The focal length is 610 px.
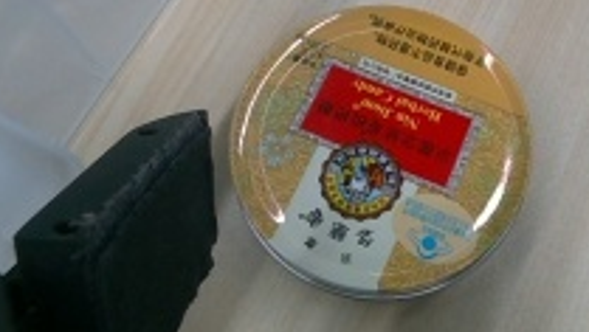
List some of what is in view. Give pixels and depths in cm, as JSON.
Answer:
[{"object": "round tin", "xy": [381, 150], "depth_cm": 14.0}]

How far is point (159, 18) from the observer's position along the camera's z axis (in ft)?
0.608

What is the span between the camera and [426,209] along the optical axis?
135 millimetres

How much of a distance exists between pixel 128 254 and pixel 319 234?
0.218ft

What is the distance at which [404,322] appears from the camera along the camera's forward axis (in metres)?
0.152

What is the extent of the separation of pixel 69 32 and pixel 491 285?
4.76 inches

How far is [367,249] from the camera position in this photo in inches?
5.26

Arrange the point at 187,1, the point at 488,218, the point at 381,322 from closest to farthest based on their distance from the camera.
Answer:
the point at 488,218 → the point at 381,322 → the point at 187,1

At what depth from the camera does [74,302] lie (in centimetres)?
7.0

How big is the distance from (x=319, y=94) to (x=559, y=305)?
80 millimetres

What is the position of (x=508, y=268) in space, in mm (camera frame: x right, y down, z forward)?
(55, 26, 152)

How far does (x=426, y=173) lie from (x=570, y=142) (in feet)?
0.169

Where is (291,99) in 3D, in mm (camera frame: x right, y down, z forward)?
(0, -16, 146)

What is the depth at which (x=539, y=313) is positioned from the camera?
5.84 inches

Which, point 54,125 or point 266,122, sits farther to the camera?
point 54,125

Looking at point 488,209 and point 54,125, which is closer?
point 488,209

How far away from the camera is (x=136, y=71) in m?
0.181

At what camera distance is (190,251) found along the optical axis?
0.297 ft
